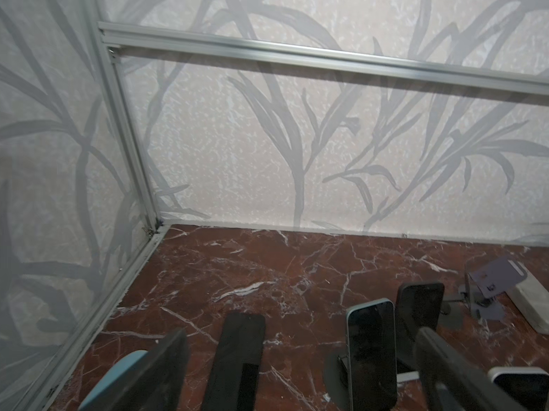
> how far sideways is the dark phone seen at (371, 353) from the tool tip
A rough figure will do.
Roughly 91 mm to the right.
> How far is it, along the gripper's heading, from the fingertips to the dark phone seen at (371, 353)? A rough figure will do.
Still 130 mm.
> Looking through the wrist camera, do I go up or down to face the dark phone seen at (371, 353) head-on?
Needs to go down.
